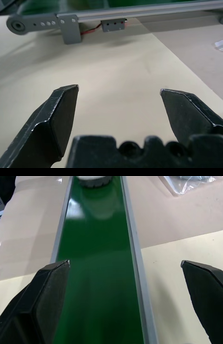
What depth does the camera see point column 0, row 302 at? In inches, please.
Point column 0, row 302 sits about 9.2 inches away.
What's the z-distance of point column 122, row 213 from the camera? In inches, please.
7.7 inches.
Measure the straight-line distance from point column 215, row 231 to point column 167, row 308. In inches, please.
About 6.0 inches apart.
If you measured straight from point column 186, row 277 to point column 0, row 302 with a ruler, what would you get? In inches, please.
Just about 9.7 inches.
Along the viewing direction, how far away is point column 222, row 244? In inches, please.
Roughly 9.0 inches.
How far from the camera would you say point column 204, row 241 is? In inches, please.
9.2 inches, roughly.
